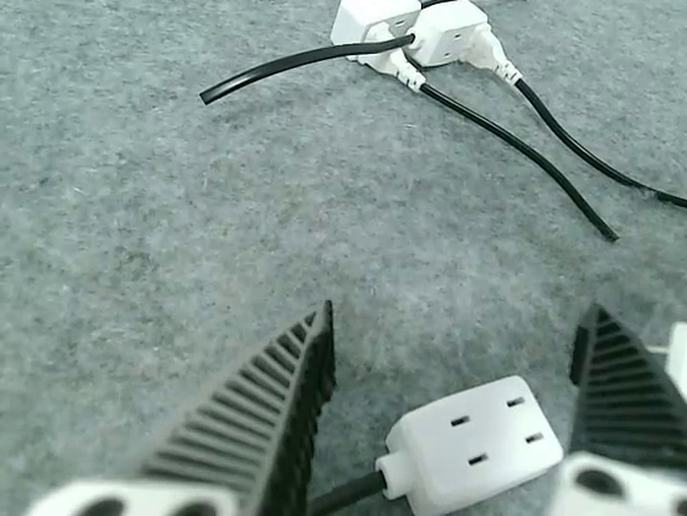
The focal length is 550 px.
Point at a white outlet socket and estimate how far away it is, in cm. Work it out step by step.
Pixel: (472, 444)
Endpoints: (386, 481), (544, 414)
Apparent span = sqrt((544 - 386)^2 + (481 - 414)^2) = 172 px
Real span: about 5.6 cm
Distance = focal length * real span / apparent span = 550 * 5.6 / 172 = 17.9 cm
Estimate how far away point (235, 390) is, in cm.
9.1
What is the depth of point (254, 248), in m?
0.215
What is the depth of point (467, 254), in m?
0.242
